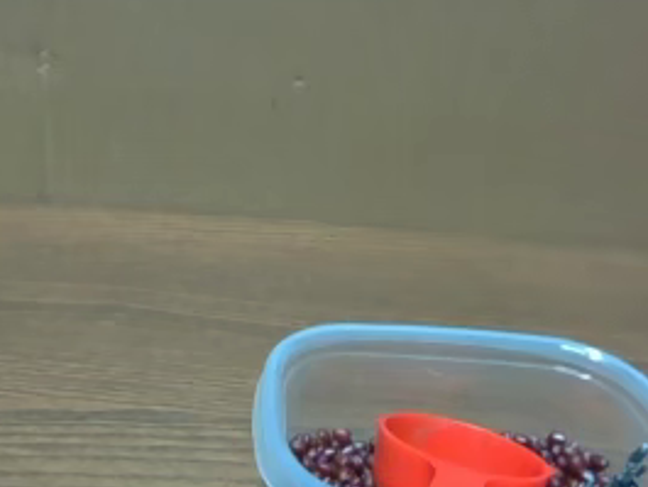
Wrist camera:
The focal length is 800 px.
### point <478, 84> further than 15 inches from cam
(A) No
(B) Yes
B

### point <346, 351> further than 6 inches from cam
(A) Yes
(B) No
A

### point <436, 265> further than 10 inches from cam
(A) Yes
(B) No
A

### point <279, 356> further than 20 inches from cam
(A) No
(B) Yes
A

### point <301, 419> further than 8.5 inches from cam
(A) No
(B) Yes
B

